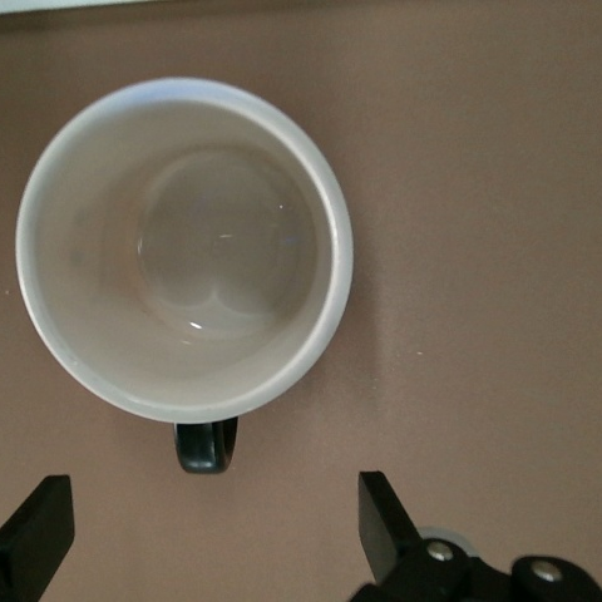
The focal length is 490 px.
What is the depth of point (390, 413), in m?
0.226
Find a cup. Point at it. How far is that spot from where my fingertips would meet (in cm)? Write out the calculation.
Where the fingertips would meet: pixel (216, 479), depth ~ 16.4 cm
Cup: pixel (186, 231), depth ~ 22.1 cm
Ahead = object depth - fingertip depth = 22.1 - 16.4 = 5.7 cm
Right of the fingertips ~ -1.8 cm
Down from the fingertips ~ -9.2 cm
Distance = sqrt(ahead**2 + right**2 + down**2) = sqrt(5.7**2 + (-1.8)**2 + (-9.2)**2) = 11.0 cm
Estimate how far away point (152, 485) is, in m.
0.240
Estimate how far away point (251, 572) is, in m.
0.243
